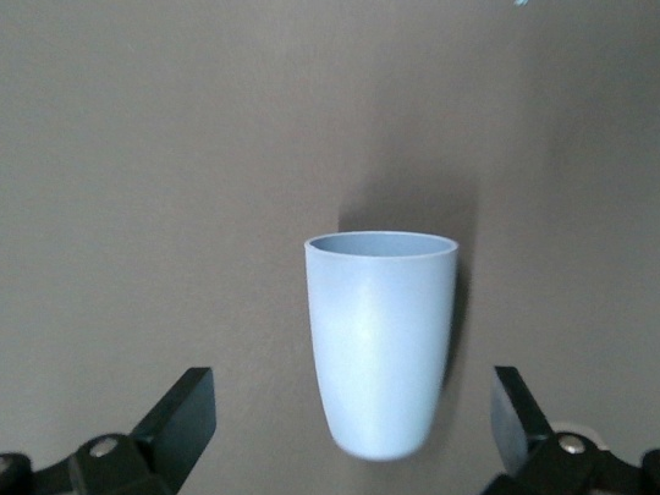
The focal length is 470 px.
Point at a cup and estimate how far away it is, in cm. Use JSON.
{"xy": [380, 287], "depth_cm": 20.5}
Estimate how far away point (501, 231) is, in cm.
27.5
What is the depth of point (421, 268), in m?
0.209
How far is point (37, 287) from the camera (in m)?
0.291
